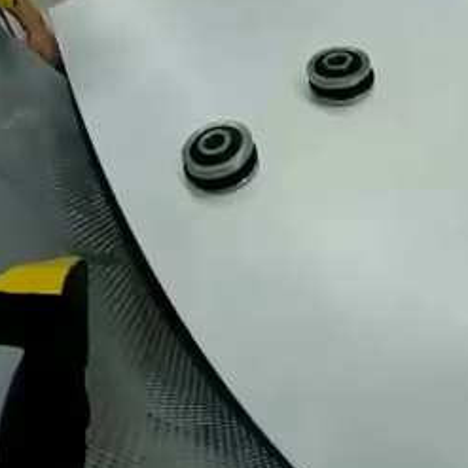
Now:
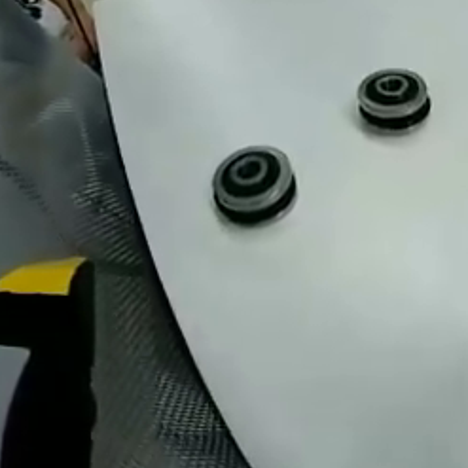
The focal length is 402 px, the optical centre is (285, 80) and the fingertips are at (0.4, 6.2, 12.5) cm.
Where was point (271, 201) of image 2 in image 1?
[235, 168]
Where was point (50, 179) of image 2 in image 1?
[29, 170]
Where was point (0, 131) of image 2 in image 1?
out of view
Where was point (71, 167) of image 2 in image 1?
[45, 169]
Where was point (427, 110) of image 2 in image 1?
[371, 81]
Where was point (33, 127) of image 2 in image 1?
[9, 127]
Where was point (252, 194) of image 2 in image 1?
[218, 162]
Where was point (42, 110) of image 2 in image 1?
[16, 112]
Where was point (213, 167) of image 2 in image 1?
[182, 141]
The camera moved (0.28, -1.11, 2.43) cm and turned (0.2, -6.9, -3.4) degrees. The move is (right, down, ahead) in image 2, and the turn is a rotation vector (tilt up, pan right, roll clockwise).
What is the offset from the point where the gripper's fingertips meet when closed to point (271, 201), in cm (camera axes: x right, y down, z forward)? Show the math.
In image 1: (235, 168)
Lens distortion: small
Without the rotation = (235, 168) rotated by (-0.2, 6.9, 3.4) degrees = (279, 167)
Shift in y = 167 - 201 = -34 px
Pixels from centre = 167 - 80 = 87 px
Depth = (focal length · move down - pixels from centre · move ahead) / shift = (402 · (-1.11) - 87 · 2.43) / (-34) = (-446.22 - 211.41) / (-34) = -657.63 / (-34) = 19.3 cm
Right of the camera ≈ -0.7 cm
Down from the camera ≈ 6.0 cm
From the fingertips = (right, down, depth) - fingertips = (-0.7, 6.0, 19.3) - (0.4, 6.2, 12.5) = (-1.1, -0.2, 6.8) cm
Would closing now pinch that exact spot? no
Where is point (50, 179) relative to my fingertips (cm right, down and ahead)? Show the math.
In image 1: (29, 170)
Lens distortion: too large to triangulate
Depth ≈ 21.2 cm
Right of the camera ≈ -14.5 cm
Down from the camera ≈ 6.1 cm
From the fingertips = (right, down, depth) - fingertips = (-14.5, 6.1, 21.2) - (0.4, 6.2, 12.5) = (-14.9, -0.1, 8.7) cm
Would closing now pinch that exact spot? no
